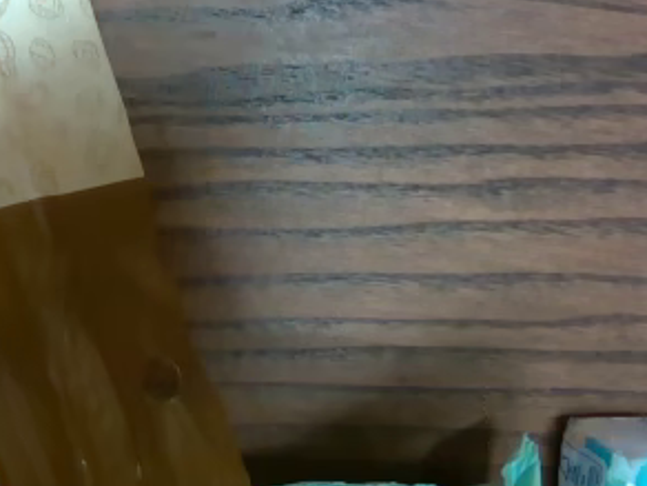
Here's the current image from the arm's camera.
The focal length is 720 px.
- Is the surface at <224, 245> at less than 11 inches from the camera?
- yes
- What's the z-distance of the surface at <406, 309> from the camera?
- 6.3 inches
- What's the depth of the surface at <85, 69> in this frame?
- 4.8 inches
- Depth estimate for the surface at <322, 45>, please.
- 5.9 inches
